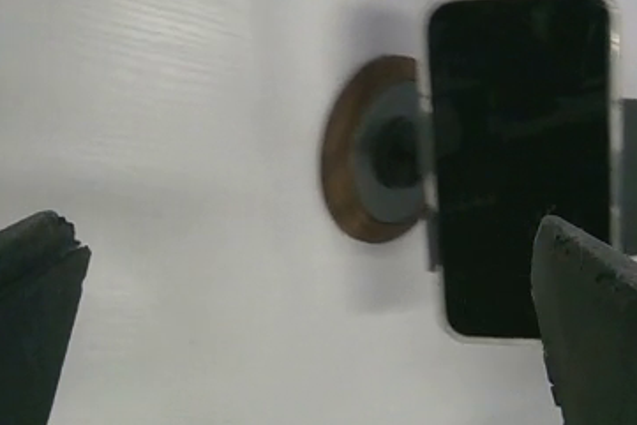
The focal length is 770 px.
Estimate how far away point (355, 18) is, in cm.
35.2
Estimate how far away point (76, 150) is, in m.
0.27
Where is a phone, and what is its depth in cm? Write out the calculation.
Location: (521, 140)
Endpoints: (426, 167), (616, 160)
Size in pixels = sqrt((616 - 426)**2 + (167 - 160)**2) = 190 px
Actual size ~ 7.4 cm
Depth = focal length * actual size / size in pixels = 770 * 7.4 / 190 = 30.0 cm
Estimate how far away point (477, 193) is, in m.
0.31
